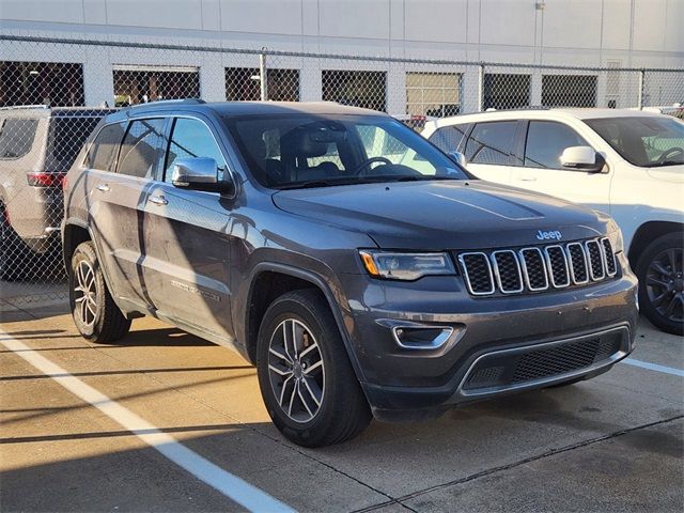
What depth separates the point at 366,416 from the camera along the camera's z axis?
4.05m

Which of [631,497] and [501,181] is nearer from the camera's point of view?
[631,497]

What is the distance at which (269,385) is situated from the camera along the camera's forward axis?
443cm

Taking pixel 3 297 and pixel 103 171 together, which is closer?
pixel 103 171

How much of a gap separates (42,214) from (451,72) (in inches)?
775

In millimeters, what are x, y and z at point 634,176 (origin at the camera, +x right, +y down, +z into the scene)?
(2514, -685, 6812)

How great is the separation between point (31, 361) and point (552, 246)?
4.10 meters

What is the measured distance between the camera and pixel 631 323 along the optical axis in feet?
14.3

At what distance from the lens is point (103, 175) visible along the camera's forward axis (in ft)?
20.3

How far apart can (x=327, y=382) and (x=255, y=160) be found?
153 cm

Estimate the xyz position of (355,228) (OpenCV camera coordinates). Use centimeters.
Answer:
(7, -14, 391)

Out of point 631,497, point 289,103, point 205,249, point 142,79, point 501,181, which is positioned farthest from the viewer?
point 142,79

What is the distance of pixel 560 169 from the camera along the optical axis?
24.4ft

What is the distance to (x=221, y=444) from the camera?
14.4 ft

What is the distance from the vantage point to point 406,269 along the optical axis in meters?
3.77

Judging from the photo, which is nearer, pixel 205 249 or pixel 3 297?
pixel 205 249

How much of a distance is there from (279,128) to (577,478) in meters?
2.74

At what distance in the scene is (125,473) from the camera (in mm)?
4035

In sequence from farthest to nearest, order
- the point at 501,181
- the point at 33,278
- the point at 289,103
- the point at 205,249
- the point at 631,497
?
1. the point at 33,278
2. the point at 501,181
3. the point at 289,103
4. the point at 205,249
5. the point at 631,497

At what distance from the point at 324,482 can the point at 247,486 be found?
37cm

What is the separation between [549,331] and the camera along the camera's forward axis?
12.9 feet

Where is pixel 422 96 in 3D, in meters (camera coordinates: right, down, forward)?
(2.63, -5.20, 25.78)

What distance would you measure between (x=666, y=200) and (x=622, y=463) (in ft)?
10.4
